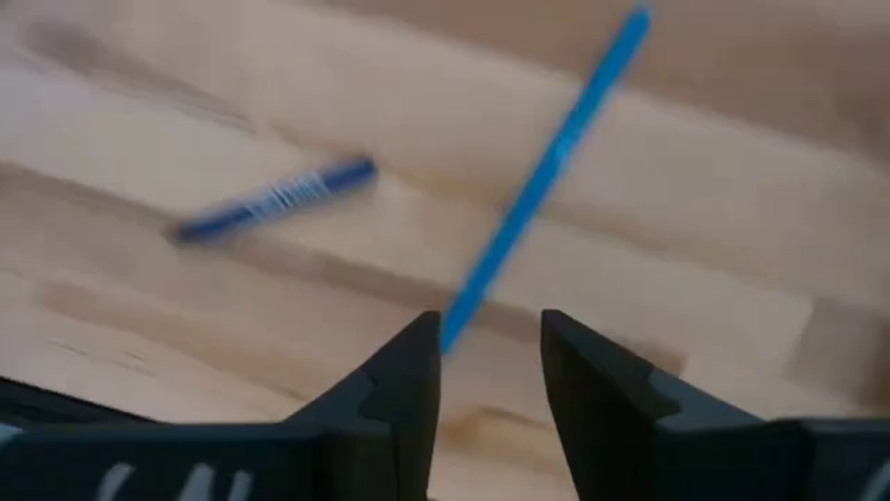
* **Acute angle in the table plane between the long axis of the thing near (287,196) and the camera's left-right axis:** 21 deg
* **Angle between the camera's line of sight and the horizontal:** 78 deg
